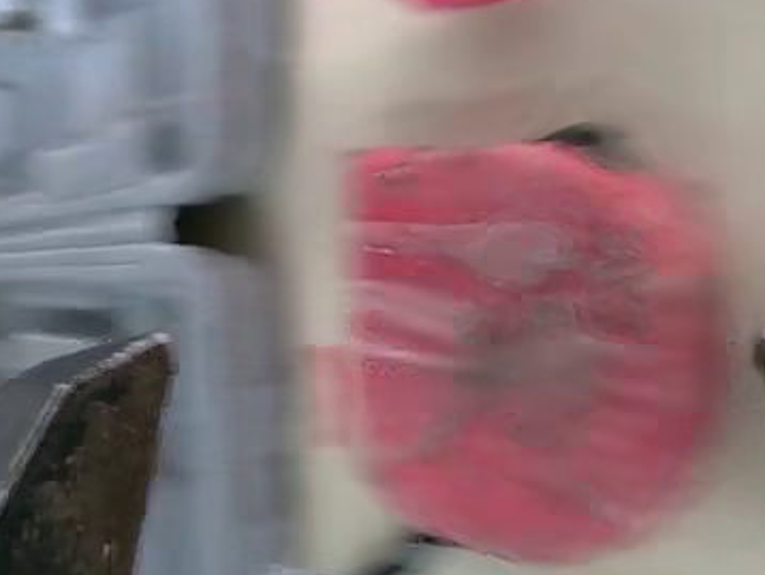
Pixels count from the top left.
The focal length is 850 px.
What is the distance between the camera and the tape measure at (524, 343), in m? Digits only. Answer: 0.103
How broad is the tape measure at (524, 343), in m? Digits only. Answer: 0.051
